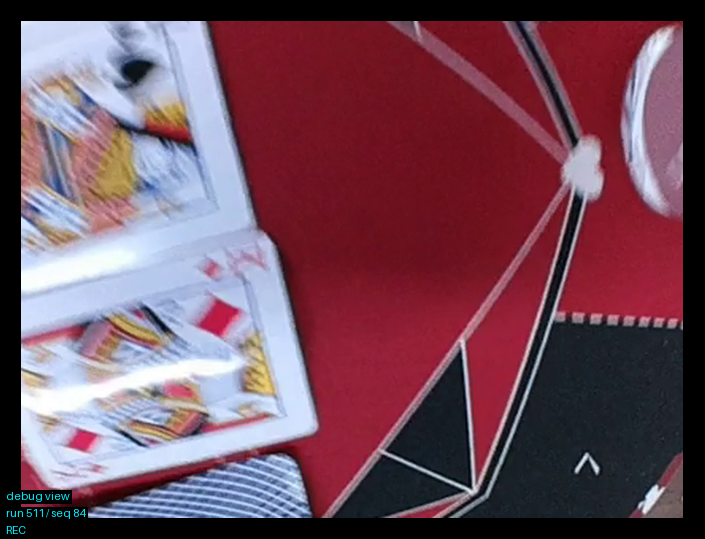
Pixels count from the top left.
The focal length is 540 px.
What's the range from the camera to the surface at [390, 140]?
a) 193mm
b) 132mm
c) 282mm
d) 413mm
b
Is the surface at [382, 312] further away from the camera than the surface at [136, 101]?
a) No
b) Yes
b
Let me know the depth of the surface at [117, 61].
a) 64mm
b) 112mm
b
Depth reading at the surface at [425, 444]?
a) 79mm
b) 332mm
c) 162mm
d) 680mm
c
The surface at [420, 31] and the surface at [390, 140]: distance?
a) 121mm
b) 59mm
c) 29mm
c
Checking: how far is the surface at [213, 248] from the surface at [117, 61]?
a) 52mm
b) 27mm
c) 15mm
a
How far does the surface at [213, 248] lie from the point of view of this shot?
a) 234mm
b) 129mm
b
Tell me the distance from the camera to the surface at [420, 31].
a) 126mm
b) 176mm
a
